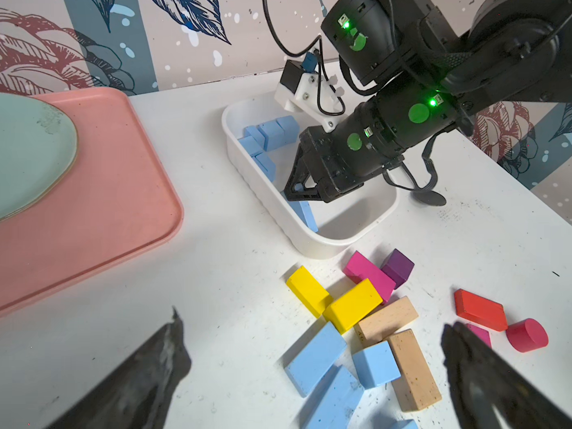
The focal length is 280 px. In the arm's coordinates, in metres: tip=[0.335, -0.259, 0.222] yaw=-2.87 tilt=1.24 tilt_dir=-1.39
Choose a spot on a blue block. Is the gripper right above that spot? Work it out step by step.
Blue block: pixel (309, 366)
Going straight down, the gripper lands at: (250, 409)
Gap right in the image ≈ 0.050 m
Gap up in the image ≈ 0.030 m
Image right, in the arm's axes = (cos(yaw), sin(yaw)) = (cos(-2.87), sin(-2.87)) = (-0.963, -0.268)
Image up, in the arm's axes = (-sin(yaw), cos(yaw)) = (0.268, -0.963)
Move = gap right * image right + gap up * image up = 0.050 * (-0.963, -0.268) + 0.030 * (0.268, -0.963) = (-0.040, -0.042) m
New position = tip + move = (0.335, -0.259) + (-0.040, -0.042) = (0.295, -0.301) m
Length of the move = sqrt((-0.040)^2 + (-0.042)^2) = 0.058 m
Lined up (within 0.02 m)? 0.058 >= 0.02, so no
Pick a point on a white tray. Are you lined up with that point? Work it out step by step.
White tray: pixel (352, 215)
Going straight down, the gripper lands at: (250, 409)
Gap right in the image ≈ 0.117 m
Gap up in the image ≈ 0.210 m
Image right, in the arm's axes = (cos(yaw), sin(yaw)) = (cos(-2.87), sin(-2.87)) = (-0.963, -0.268)
Image up, in the arm's axes = (-sin(yaw), cos(yaw)) = (0.268, -0.963)
Move = gap right * image right + gap up * image up = 0.117 * (-0.963, -0.268) + 0.210 * (0.268, -0.963) = (-0.056, -0.234) m
New position = tip + move = (0.335, -0.259) + (-0.056, -0.234) = (0.279, -0.493) m
Length of the move = sqrt((-0.056)^2 + (-0.234)^2) = 0.241 m
Lined up (within 0.02 m)? 0.241 >= 0.02, so no
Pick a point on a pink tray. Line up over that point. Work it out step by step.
Pink tray: pixel (109, 213)
Going straight down, the gripper lands at: (250, 409)
Gap right in the image ≈ -0.180 m
Gap up in the image ≈ 0.159 m
Image right, in the arm's axes = (cos(yaw), sin(yaw)) = (cos(-2.87), sin(-2.87)) = (-0.963, -0.268)
Image up, in the arm's axes = (-sin(yaw), cos(yaw)) = (0.268, -0.963)
Move = gap right * image right + gap up * image up = -0.180 * (-0.963, -0.268) + 0.159 * (0.268, -0.963) = (0.216, -0.105) m
New position = tip + move = (0.335, -0.259) + (0.216, -0.105) = (0.551, -0.364) m
Length of the move = sqrt(0.216^2 + (-0.105)^2) = 0.240 m
Lined up before the move (within 0.02 m)? 0.240 >= 0.02, so no
